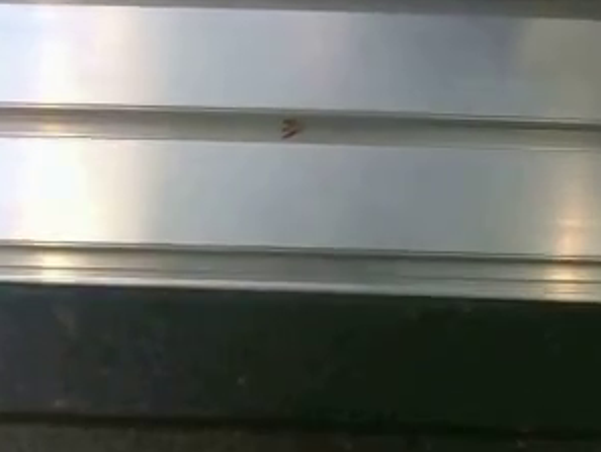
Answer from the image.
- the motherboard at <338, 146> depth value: not in view
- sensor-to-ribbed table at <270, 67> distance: 243 millimetres
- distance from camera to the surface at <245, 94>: 242 millimetres
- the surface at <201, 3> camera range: 245 millimetres
